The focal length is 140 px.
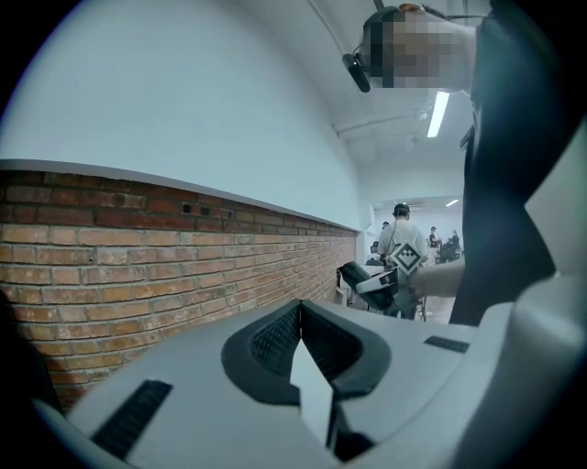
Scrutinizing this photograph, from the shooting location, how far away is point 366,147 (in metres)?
2.325

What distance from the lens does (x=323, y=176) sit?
1.193 metres

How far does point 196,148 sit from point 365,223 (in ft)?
10.539

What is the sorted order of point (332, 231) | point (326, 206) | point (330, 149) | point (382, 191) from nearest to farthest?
1. point (326, 206)
2. point (330, 149)
3. point (332, 231)
4. point (382, 191)

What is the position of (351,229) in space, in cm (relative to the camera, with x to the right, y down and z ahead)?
(97.0, -7.2, 229.2)

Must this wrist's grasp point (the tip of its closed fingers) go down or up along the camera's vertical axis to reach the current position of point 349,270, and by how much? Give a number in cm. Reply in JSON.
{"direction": "down", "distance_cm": 4.6}

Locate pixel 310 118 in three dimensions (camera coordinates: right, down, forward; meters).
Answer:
(0.137, -1.056, 1.052)

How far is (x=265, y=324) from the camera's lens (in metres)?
0.070

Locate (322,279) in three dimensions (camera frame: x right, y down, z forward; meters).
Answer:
(0.290, 0.500, 1.437)

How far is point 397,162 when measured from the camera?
2.516 metres

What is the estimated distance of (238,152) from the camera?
19.17 inches

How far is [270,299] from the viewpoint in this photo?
0.799 meters

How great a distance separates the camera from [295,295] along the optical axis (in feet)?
3.348

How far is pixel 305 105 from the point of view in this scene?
0.998 meters

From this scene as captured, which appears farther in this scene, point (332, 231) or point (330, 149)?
point (332, 231)

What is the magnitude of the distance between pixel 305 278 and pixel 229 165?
3.302 ft

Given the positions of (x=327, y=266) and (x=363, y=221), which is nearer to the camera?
(x=327, y=266)

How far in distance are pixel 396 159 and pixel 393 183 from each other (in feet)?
1.967

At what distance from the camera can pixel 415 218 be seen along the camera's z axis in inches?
137.14

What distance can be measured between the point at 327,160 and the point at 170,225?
4.649 feet

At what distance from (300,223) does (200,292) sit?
83.2 centimetres

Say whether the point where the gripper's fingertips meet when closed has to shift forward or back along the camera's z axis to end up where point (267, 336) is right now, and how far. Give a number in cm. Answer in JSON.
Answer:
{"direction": "back", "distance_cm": 4.2}

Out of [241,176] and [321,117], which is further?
[321,117]

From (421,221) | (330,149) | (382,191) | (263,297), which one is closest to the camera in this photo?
(263,297)

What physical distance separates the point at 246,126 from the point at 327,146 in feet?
3.759

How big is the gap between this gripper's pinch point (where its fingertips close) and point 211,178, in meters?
0.479

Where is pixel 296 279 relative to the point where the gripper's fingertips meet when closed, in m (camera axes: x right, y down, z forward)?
(0.002, 0.306, 0.932)
